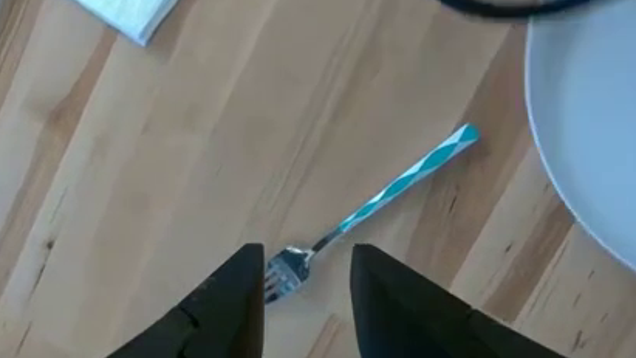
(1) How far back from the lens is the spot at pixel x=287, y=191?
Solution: 32.6 cm.
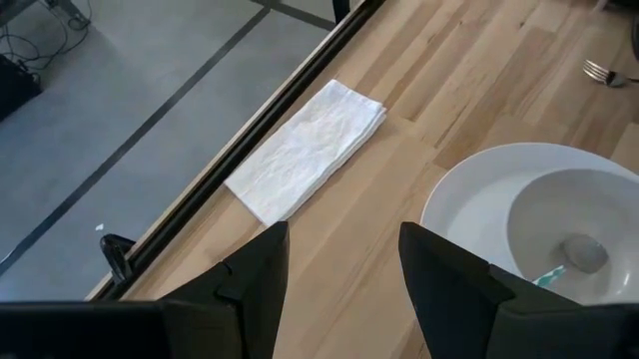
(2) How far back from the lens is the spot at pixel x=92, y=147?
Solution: 182.5 cm.
